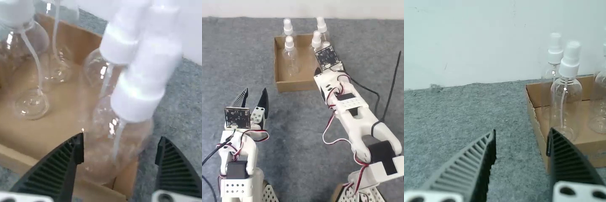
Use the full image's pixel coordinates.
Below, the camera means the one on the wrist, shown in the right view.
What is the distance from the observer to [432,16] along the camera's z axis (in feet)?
1.420

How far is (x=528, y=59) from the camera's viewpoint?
483 millimetres

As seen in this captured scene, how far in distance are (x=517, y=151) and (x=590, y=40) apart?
319 mm

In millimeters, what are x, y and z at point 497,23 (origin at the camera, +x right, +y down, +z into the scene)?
(-17, -175, 434)

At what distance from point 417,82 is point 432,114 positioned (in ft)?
0.475

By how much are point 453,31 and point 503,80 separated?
6.78 inches

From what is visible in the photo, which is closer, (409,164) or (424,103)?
(409,164)

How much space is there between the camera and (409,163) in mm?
340

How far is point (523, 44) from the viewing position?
0.458 m

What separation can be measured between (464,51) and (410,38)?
0.417 feet

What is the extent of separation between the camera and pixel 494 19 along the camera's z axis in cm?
42.9

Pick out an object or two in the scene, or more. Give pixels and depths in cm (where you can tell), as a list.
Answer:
- bottle [564, 97]
- white wall [466, 38]: 45.7 cm

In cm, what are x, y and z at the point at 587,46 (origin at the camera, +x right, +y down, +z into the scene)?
(20.3, -13.4, 45.9)

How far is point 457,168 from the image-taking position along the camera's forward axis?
90 millimetres

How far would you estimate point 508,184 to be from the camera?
0.295 metres

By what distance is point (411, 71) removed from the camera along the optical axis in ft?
1.715
